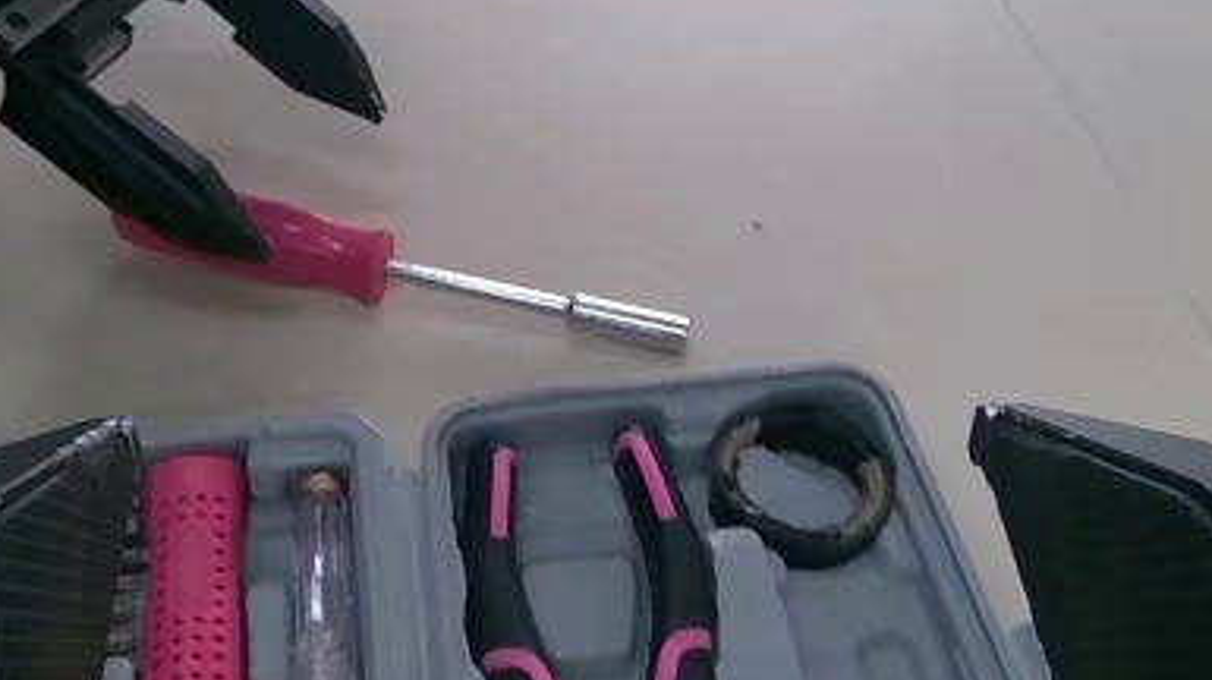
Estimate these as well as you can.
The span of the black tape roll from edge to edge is 44 mm.
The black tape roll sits 306 mm from the camera.
